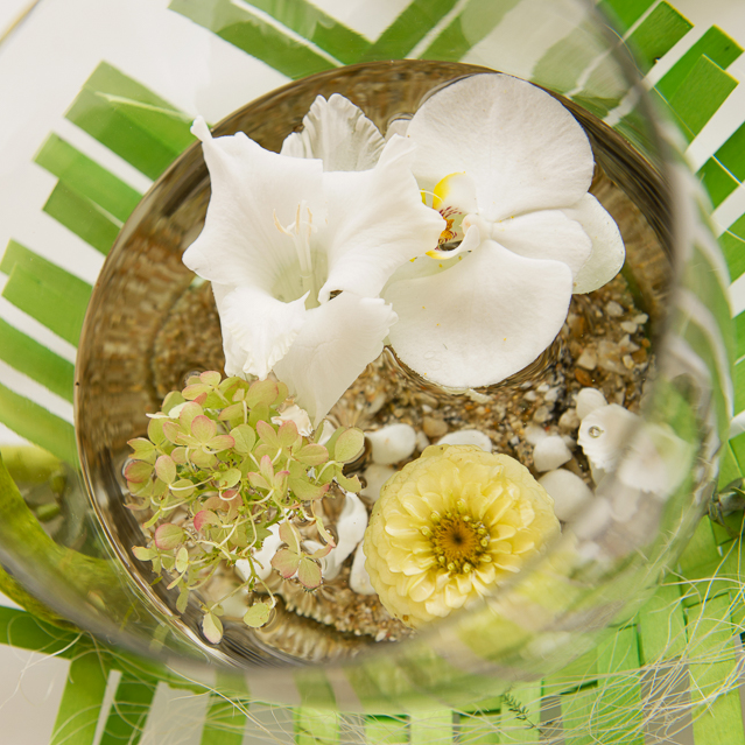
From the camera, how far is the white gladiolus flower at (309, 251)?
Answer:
25.6 centimeters.
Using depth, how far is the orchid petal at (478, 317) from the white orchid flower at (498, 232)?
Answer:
2.8 centimeters.
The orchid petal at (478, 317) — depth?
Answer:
25.0 centimeters.
